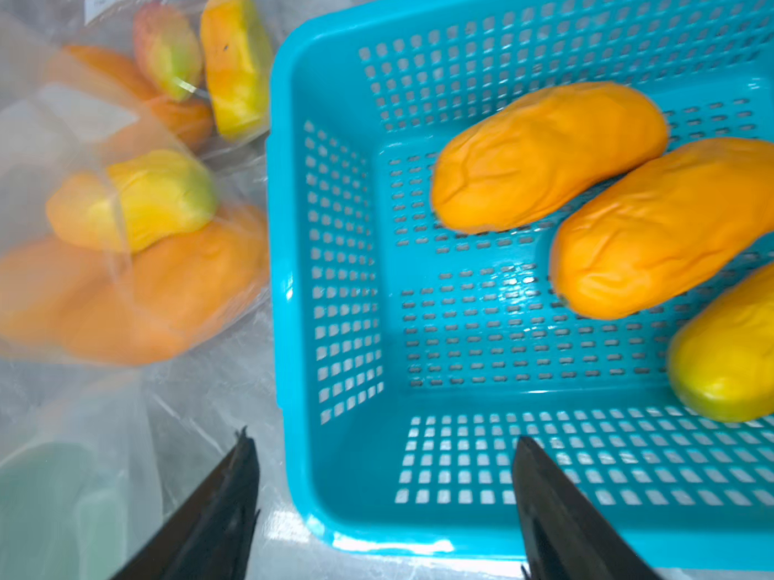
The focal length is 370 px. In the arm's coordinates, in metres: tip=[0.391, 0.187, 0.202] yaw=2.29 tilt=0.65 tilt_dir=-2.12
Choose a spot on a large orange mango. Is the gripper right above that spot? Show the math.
Large orange mango: at (671, 221)
Spot straight below the gripper: (444, 360)
Error right in the picture ~ 0.129 m
Error up in the picture ~ 0.080 m
Picture right, in the arm's axes = (cos(yaw), sin(yaw)) = (cos(2.29), sin(2.29)) = (-0.659, 0.752)
Picture up, in the arm's axes = (-sin(yaw), cos(yaw)) = (-0.752, -0.659)
Move = error right * picture right + error up * picture up = 0.129 * (-0.659, 0.752) + 0.080 * (-0.752, -0.659) = (-0.145, 0.044) m
Goal = tip + move = (0.391, 0.187) + (-0.145, 0.044) = (0.246, 0.231) m
Distance to move = sqrt((-0.145)**2 + 0.044**2) = 0.152 m
Lined up (within 0.02 m)? 0.152 >= 0.02, so no
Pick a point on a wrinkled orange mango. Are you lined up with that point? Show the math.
Wrinkled orange mango: at (569, 137)
Spot straight below the gripper: (444, 360)
Error right in the picture ~ 0.081 m
Error up in the picture ~ 0.132 m
Picture right, in the arm's axes = (cos(yaw), sin(yaw)) = (cos(2.29), sin(2.29)) = (-0.659, 0.752)
Picture up, in the arm's axes = (-sin(yaw), cos(yaw)) = (-0.752, -0.659)
Move = error right * picture right + error up * picture up = 0.081 * (-0.659, 0.752) + 0.132 * (-0.752, -0.659) = (-0.153, -0.026) m
Goal = tip + move = (0.391, 0.187) + (-0.153, -0.026) = (0.238, 0.161) m
Distance to move = sqrt((-0.153)**2 + (-0.026)**2) = 0.155 m
Lined up (within 0.02 m)? 0.155 >= 0.02, so no
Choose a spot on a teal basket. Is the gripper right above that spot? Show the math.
Teal basket: at (763, 24)
Spot straight below the gripper: (444, 360)
Error right in the picture ~ 0.196 m
Error up in the picture ~ 0.193 m
Picture right, in the arm's axes = (cos(yaw), sin(yaw)) = (cos(2.29), sin(2.29)) = (-0.659, 0.752)
Picture up, in the arm's axes = (-sin(yaw), cos(yaw)) = (-0.752, -0.659)
Move = error right * picture right + error up * picture up = 0.196 * (-0.659, 0.752) + 0.193 * (-0.752, -0.659) = (-0.274, 0.020) m
Goal = tip + move = (0.391, 0.187) + (-0.274, 0.020) = (0.117, 0.207) m
Distance to move = sqrt((-0.274)**2 + 0.020**2) = 0.275 m
Lined up (within 0.02 m)? 0.275 >= 0.02, so no
